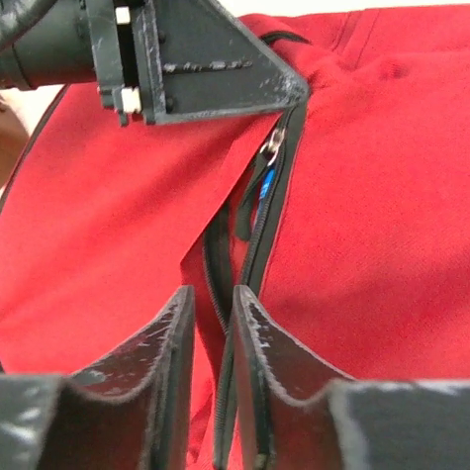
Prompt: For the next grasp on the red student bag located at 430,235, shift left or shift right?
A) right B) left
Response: A

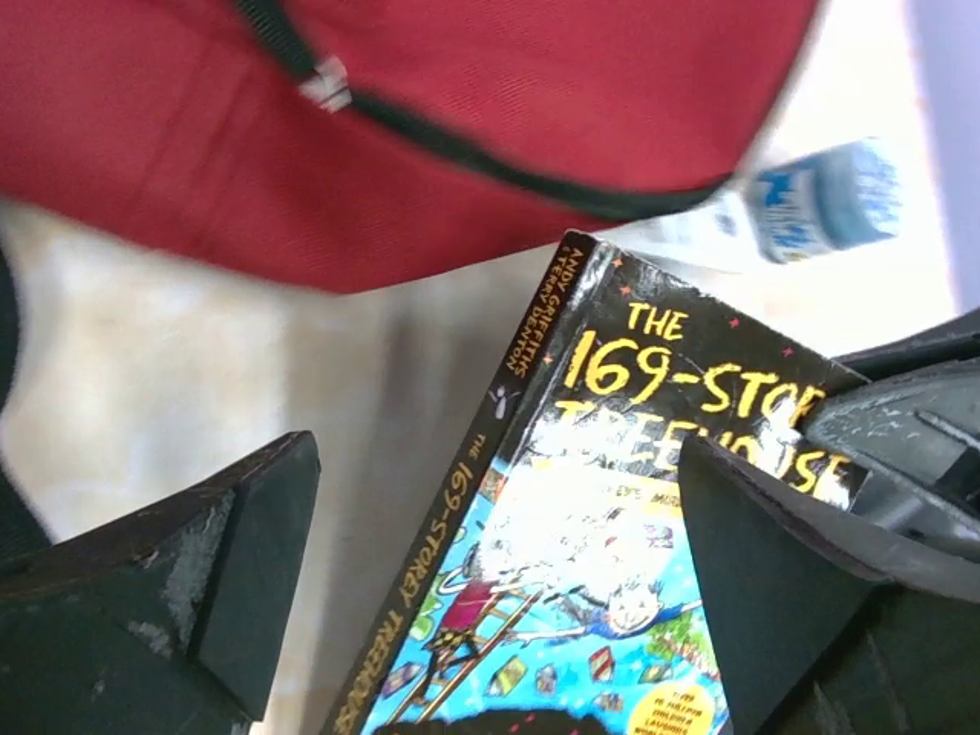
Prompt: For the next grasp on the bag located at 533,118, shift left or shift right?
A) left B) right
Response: B

